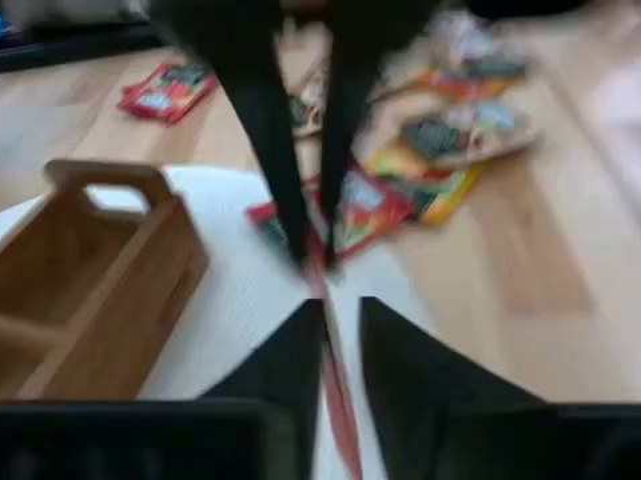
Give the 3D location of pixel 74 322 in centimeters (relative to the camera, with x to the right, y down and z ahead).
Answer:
(-9.4, 3.1, 16.1)

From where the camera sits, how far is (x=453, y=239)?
0.23m

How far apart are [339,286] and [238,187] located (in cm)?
11.0

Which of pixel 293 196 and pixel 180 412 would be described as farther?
pixel 293 196

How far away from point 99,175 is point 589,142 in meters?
0.28

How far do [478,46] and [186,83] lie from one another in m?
0.26

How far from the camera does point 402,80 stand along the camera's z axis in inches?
13.84

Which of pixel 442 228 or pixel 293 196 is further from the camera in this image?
pixel 442 228

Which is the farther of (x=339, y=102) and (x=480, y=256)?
(x=480, y=256)

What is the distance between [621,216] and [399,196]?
11.3 cm

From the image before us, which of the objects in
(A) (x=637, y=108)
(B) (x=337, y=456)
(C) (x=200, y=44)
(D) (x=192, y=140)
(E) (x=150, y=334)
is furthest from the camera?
(D) (x=192, y=140)

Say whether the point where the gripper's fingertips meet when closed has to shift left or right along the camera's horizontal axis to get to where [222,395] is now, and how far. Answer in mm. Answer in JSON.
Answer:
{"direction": "left", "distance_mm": 20}

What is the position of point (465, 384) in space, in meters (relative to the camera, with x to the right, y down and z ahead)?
(0.021, 0.021, 0.064)

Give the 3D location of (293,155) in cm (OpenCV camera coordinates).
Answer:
(-0.8, -2.5, 12.9)

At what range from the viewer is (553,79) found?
32.6cm

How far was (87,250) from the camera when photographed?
24.1cm

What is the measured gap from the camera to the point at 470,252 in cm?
22.4

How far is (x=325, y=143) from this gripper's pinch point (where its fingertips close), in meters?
0.05

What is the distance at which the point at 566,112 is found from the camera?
295 millimetres

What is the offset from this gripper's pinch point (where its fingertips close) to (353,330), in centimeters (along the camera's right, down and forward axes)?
(0.9, 2.1, 9.0)

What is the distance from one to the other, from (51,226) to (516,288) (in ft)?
0.77

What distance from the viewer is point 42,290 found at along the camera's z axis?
0.22 metres

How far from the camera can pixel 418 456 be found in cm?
6.7

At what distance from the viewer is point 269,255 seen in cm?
24.0

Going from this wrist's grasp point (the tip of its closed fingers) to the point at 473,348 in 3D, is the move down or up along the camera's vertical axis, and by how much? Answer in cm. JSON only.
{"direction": "down", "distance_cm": 2.7}

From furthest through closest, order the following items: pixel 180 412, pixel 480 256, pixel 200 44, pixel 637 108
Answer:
pixel 637 108, pixel 480 256, pixel 200 44, pixel 180 412

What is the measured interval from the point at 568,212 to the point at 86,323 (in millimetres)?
236
